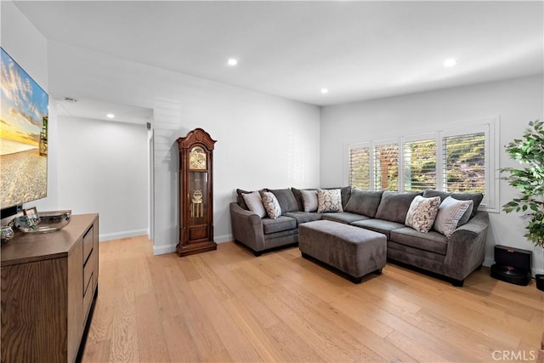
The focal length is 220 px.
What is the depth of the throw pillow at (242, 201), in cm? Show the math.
Endpoints: (243, 190), (243, 209)
Actual span ~ 33.1 cm
Span in pixels = 209 - 190 = 19 px
Depth = focal length * actual span / span in pixels = 220 * 33.1 / 19 = 383.3 cm
